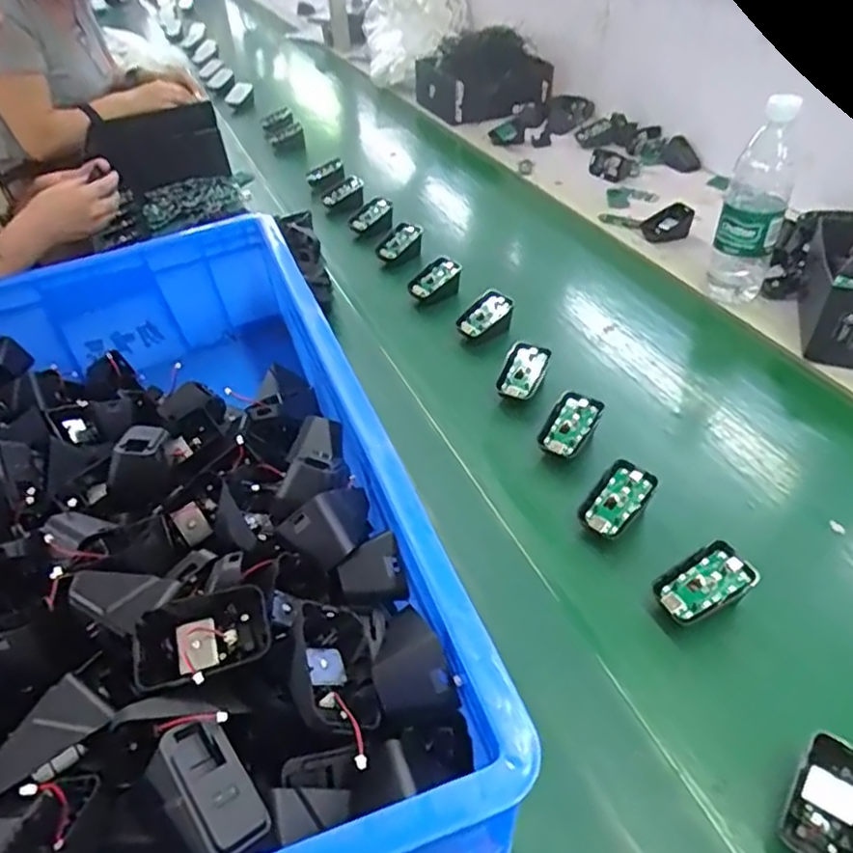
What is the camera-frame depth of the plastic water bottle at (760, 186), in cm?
76.4
